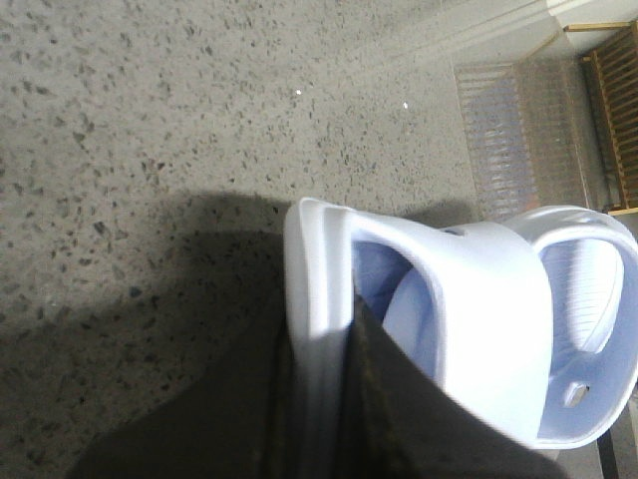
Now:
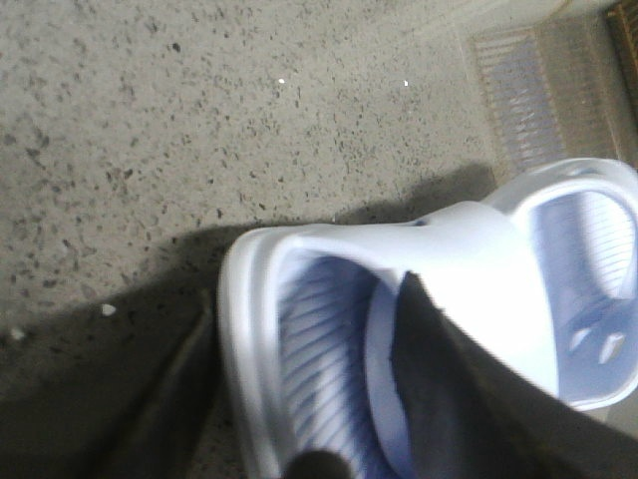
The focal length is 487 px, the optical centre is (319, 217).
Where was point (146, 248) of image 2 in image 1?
[171, 238]
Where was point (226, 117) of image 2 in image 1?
[249, 121]
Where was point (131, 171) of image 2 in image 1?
[163, 163]
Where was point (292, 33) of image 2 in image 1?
[310, 48]
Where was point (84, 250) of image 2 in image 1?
[117, 234]
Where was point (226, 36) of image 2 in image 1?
[253, 45]
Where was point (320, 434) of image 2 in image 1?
hidden
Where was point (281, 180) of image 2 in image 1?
[293, 185]
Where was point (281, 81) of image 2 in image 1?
[298, 92]
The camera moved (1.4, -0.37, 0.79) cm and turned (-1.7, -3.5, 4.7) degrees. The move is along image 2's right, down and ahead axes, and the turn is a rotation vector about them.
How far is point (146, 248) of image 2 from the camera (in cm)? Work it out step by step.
In image 1: (171, 238)
Lens distortion: small
With the camera's turn undone = (171, 238) rotated by (1.7, 3.5, -4.7) degrees = (205, 234)
Parallax in x = 205 - 146 = 59 px
Pixels from centre = 205 - 319 = -114 px
Depth = (focal length * move right - pixels from centre * move ahead) / parallax = (487 * 1.4 - (-114) * 0.79) / 59 = (681.8 - (-90.06)) / 59 = 771.86 / 59 = 13.1 cm
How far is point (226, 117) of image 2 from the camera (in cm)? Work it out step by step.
In image 1: (249, 121)
Lens distortion: small
With the camera's turn undone = (249, 121) rotated by (1.7, 3.5, -4.7) degrees = (271, 112)
Parallax in x = 271 - 226 = 45 px
Pixels from centre = 271 - 319 = -48 px
Depth = (focal length * move right - pixels from centre * move ahead) / parallax = (487 * 1.4 - (-48) * 0.79) / 45 = (681.8 - (-37.92)) / 45 = 719.72 / 45 = 16.0 cm
